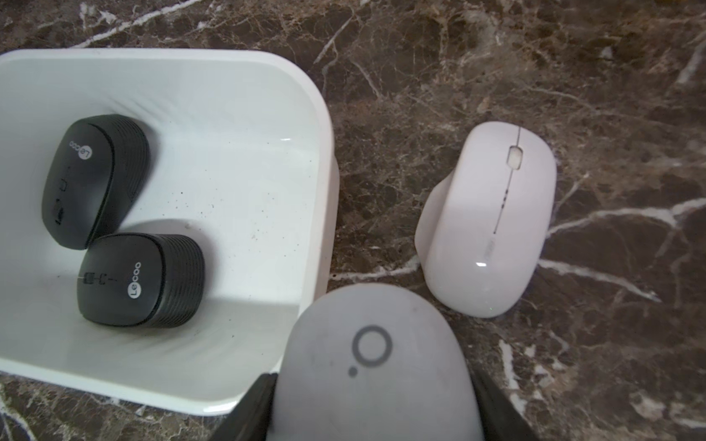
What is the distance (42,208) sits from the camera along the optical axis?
220 mm

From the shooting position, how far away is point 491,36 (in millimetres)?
198

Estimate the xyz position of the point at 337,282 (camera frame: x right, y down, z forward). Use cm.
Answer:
(-1.0, 3.9, 19.1)

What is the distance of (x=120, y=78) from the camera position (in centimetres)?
18.6

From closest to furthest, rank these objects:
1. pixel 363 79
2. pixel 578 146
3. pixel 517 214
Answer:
1. pixel 517 214
2. pixel 578 146
3. pixel 363 79

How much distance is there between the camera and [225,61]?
156 millimetres

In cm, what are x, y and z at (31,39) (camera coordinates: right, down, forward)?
(-29.8, -15.7, 28.2)

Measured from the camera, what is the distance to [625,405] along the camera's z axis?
0.491 feet

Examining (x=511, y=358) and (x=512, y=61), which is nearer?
(x=511, y=358)

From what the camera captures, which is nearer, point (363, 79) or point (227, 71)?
point (227, 71)

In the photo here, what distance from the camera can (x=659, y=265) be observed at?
6.18 inches

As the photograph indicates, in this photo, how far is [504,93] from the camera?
0.190m

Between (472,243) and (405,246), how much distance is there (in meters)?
0.048

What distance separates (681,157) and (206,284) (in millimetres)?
318

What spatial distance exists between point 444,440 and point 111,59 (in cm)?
23.5

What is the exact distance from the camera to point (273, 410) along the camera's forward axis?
7.6 centimetres

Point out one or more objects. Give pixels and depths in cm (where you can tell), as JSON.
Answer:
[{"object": "storage box", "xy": [321, 160], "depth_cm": 13.4}, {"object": "grey mouse", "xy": [376, 430]}]

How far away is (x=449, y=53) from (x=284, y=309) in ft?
0.669
